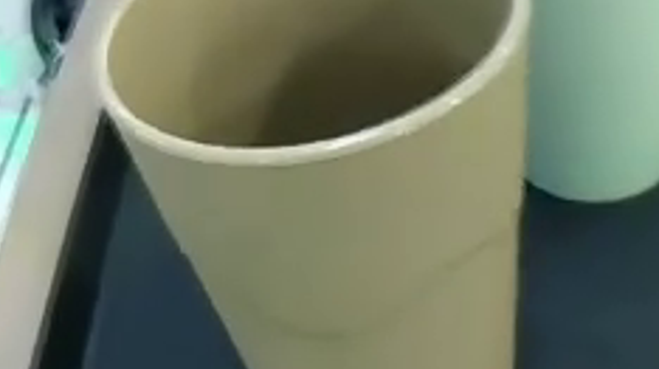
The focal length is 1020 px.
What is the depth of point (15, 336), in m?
0.361
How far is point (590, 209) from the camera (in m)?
0.365
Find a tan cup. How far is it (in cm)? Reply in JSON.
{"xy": [314, 77], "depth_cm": 25.1}
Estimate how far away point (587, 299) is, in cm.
34.0
